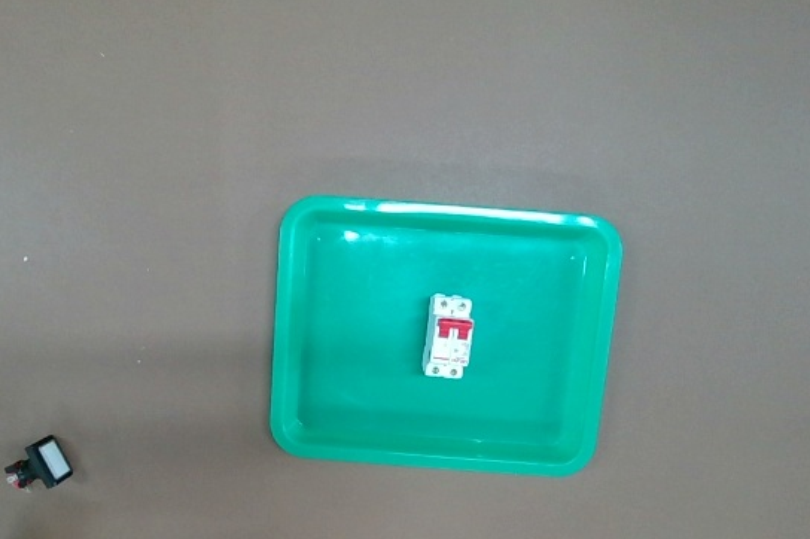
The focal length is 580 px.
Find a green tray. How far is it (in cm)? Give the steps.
Location: (364, 262)
Endpoints: (276, 323), (608, 349)
Size in the image = √((608 - 276)² + (349 - 323)²) = 333 px
Actual size ≈ 33.3 cm
Depth = focal length · actual size / size in the image = 580 · 33.3 / 333 = 58.0 cm
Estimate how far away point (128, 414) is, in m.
0.625
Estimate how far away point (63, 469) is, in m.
0.619
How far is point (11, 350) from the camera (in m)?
0.617
